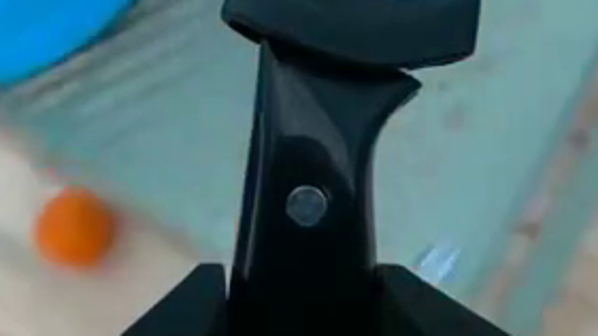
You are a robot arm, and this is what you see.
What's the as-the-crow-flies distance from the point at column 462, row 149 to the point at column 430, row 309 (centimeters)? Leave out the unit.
8.5
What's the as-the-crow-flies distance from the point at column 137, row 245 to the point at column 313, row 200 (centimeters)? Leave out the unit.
29.3
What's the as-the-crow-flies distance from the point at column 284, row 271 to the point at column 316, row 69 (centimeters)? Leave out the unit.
2.9
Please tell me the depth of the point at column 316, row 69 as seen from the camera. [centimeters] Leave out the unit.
9.8
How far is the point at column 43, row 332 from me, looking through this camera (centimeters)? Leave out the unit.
37.6
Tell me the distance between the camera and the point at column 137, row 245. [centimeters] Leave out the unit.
37.4
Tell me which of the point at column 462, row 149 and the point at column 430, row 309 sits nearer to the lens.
point at column 430, row 309
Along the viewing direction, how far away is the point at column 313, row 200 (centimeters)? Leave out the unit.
9.7
